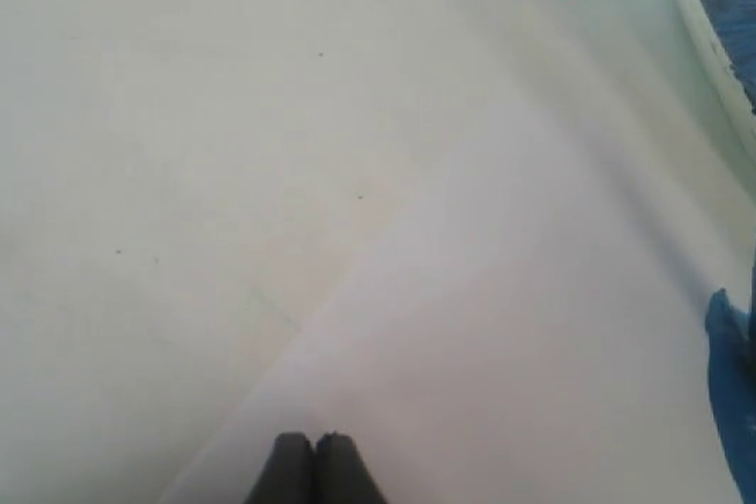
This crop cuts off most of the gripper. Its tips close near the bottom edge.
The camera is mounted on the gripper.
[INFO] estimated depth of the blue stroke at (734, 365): 180 mm
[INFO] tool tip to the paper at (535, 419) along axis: 28 mm
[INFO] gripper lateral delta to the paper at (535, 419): 47 mm right
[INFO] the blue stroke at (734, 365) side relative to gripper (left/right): right
